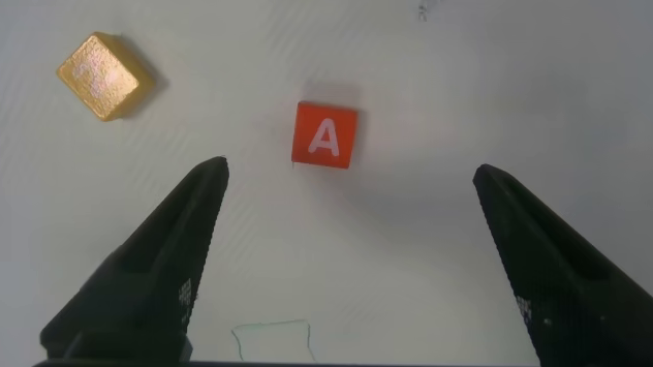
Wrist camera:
farther from camera (the point at (x=643, y=239) vs the block at (x=327, y=135)): point at (x=643, y=239)
depth at the point at (x=281, y=318) (centimetres): 21.7
real distance the point at (x=281, y=318) to the block at (x=327, y=135) (centimetres): 12.6
further back: the point at (x=397, y=30) or the point at (x=557, y=185): point at (x=557, y=185)
estimated depth of the point at (x=384, y=184) (centimetres): 19.2
